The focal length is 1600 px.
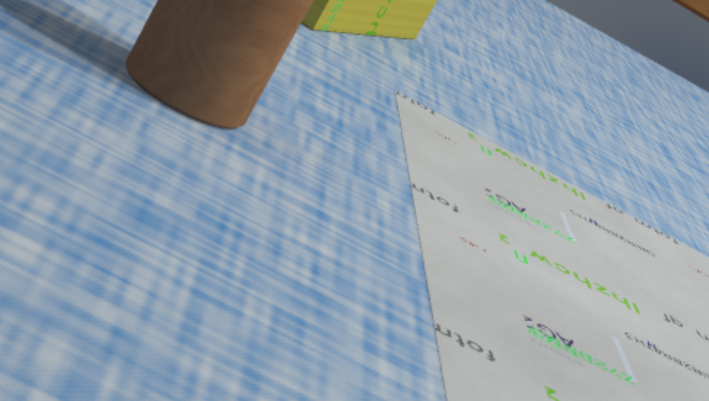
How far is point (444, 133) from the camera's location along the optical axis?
513mm

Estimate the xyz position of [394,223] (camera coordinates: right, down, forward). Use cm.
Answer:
(1.0, 0.6, 39.9)

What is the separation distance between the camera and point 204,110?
38.9cm

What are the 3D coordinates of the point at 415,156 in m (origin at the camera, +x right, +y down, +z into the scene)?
(0.018, -0.013, 0.468)

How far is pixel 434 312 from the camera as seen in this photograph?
355 mm

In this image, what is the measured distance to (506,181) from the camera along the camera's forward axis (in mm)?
499

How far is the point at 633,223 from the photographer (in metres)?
0.54

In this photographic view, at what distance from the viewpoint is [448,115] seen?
0.54 m

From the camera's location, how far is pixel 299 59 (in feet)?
1.65

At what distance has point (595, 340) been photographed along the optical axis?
0.40 meters
